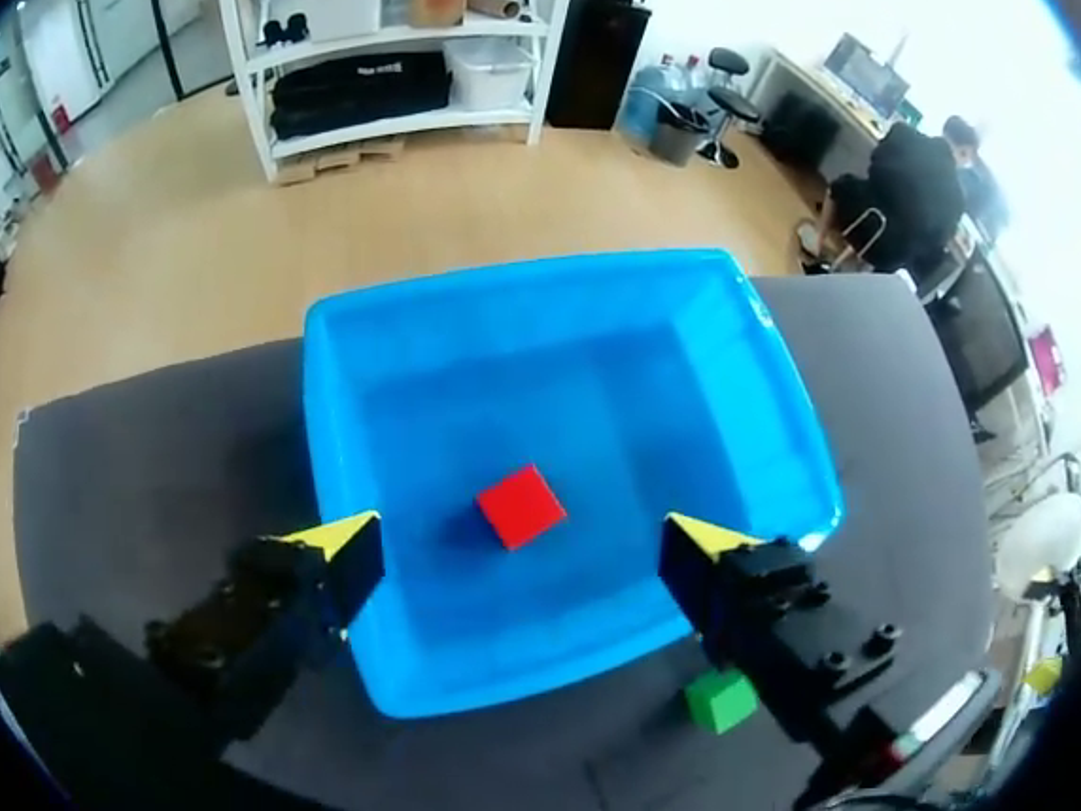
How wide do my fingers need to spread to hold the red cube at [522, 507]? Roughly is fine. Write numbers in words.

Three centimetres

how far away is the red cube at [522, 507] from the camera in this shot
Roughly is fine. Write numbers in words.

Seventeen centimetres

